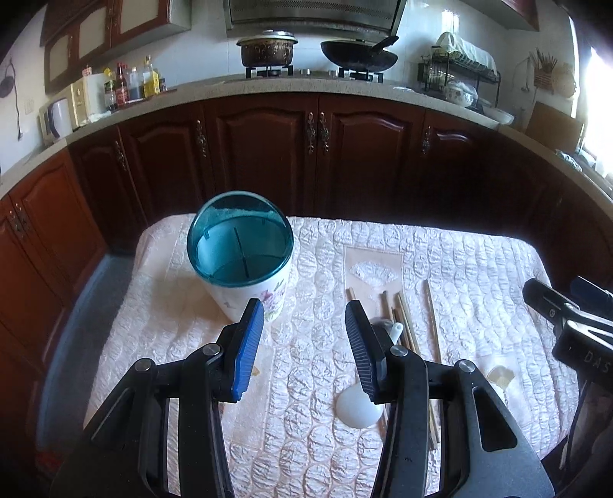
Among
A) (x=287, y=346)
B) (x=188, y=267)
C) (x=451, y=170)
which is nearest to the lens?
(x=287, y=346)

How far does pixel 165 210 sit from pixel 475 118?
4.556 feet

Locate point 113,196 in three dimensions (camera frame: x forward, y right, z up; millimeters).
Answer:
(839, -907, 259)

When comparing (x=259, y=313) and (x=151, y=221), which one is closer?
(x=259, y=313)

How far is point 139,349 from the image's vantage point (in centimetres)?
25.4

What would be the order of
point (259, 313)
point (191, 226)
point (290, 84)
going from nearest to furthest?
point (259, 313) < point (191, 226) < point (290, 84)

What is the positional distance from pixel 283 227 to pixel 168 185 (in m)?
0.82

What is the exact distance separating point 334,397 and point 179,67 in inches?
62.13

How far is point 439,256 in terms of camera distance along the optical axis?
367 mm

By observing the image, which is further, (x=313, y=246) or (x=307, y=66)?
(x=307, y=66)

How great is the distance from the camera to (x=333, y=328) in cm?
30.5

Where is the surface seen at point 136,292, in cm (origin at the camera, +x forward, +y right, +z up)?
(31.6, -27.6, -6.9)

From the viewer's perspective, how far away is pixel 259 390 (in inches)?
9.36

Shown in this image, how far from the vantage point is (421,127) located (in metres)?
0.72

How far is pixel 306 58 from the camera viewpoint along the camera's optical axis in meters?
0.95

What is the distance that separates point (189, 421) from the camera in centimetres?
4.5

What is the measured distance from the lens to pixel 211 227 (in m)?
0.28

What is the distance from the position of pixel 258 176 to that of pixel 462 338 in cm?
82.0

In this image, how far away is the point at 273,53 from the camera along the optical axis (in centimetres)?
66.9

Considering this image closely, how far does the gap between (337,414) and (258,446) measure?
95 mm

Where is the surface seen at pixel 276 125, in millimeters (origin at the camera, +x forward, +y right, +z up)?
(729, -91, 432)

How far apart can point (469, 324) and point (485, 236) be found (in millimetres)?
202

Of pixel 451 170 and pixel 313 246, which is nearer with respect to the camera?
pixel 313 246
